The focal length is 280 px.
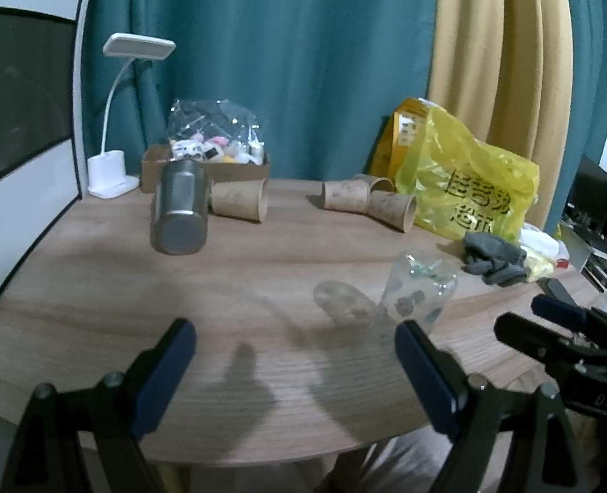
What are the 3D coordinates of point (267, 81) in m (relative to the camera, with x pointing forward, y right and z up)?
(0.529, -0.075, 0.359)

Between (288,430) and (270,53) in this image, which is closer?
(288,430)

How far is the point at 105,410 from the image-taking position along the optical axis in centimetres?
5.3

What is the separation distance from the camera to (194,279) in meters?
0.319

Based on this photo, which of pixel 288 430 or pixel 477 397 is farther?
pixel 288 430

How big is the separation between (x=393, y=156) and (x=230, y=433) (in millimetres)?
643

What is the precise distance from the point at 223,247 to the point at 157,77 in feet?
1.384

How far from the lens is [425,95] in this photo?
2.193 ft

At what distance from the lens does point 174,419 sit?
0.172m

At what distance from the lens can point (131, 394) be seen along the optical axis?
0.202 feet

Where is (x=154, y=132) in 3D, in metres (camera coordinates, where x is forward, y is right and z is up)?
(0.527, -0.333, 0.258)

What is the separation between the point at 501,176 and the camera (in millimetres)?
452

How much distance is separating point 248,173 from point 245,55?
0.263m

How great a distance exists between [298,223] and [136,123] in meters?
0.431

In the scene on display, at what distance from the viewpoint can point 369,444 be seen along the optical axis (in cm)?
18.6

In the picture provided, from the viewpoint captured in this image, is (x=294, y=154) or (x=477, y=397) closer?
(x=477, y=397)

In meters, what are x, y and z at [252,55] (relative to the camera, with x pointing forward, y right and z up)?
(0.481, -0.102, 0.403)

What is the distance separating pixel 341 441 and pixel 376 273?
0.256 meters

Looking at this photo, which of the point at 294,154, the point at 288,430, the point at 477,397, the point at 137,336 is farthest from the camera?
the point at 294,154

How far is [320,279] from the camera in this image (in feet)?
1.195

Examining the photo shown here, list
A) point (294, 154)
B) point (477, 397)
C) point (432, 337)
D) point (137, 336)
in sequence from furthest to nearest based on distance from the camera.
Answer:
point (294, 154), point (432, 337), point (137, 336), point (477, 397)

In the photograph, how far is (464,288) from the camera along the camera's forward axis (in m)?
0.396

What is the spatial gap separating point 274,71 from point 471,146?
1.448ft
